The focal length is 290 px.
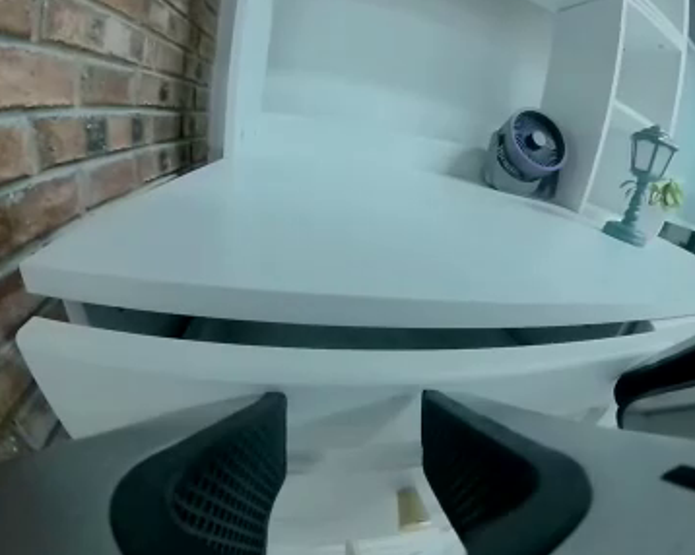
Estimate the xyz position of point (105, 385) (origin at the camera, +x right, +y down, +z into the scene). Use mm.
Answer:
(-82, 39, 83)

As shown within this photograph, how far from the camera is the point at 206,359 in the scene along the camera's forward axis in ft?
0.306

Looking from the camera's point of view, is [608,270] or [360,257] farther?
[608,270]

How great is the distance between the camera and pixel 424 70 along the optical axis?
633 millimetres

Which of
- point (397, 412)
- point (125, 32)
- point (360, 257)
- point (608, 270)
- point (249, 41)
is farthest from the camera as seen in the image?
point (249, 41)

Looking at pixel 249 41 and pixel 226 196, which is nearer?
pixel 226 196

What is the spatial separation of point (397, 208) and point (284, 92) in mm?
604

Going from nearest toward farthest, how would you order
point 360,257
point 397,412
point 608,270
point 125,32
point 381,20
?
1. point 397,412
2. point 360,257
3. point 608,270
4. point 125,32
5. point 381,20

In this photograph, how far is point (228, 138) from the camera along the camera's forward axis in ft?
1.271

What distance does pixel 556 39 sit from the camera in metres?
0.509

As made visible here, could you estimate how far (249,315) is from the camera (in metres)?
0.114

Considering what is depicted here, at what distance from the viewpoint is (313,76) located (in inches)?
24.20

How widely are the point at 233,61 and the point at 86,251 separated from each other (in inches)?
14.57

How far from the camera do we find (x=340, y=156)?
61.8 centimetres

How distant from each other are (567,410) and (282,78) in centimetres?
77.7

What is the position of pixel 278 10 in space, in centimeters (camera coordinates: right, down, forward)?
(-16.5, -62.0, 52.0)

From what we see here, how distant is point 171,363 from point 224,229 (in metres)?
0.090

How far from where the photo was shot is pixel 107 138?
27.9 cm

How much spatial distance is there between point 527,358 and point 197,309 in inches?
5.29

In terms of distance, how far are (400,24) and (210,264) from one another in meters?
0.788

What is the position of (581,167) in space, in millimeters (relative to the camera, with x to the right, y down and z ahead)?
(504, -226, 505)

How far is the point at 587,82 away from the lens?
0.453 metres
